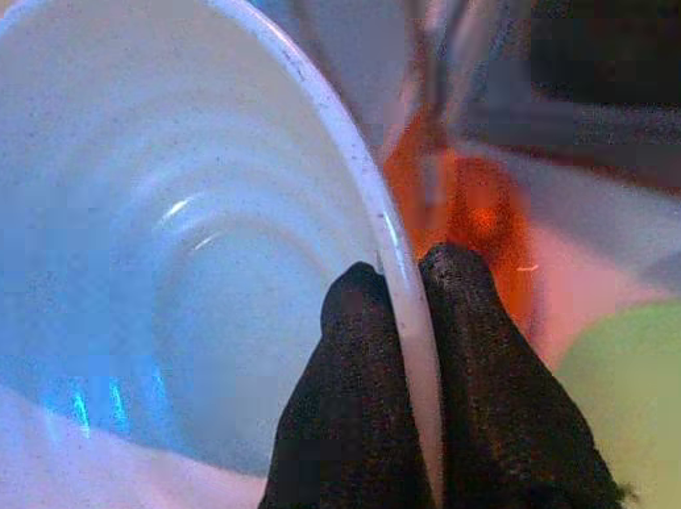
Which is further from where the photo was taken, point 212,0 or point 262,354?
point 262,354

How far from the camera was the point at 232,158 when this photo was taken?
5.15 inches

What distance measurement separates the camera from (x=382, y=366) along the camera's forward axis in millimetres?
65

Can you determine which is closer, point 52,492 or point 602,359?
point 52,492

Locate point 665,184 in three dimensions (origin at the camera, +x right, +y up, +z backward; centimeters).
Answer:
(13.2, 2.8, -20.9)

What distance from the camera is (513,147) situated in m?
0.35

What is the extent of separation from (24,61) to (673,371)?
0.21 meters

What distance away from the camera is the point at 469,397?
62 mm

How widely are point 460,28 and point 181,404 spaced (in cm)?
43.0

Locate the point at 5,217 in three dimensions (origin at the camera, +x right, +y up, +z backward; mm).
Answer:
(-93, 10, -151)

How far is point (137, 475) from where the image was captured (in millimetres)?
152

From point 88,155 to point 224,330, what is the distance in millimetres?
59

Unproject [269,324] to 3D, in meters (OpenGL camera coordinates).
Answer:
(-0.018, -0.017, -0.133)

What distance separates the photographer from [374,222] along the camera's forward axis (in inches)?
2.82

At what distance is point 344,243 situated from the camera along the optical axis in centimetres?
11.3

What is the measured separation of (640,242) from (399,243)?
0.19 m

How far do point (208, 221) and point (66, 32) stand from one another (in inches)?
2.10

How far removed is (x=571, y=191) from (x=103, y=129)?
226 mm

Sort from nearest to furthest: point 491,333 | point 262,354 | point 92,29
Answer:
1. point 491,333
2. point 92,29
3. point 262,354

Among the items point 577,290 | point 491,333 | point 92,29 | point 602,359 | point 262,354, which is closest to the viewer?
point 491,333

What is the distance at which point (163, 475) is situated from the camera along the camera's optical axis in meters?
0.15

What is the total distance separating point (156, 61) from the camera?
0.12 metres

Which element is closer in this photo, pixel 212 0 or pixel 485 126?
pixel 212 0
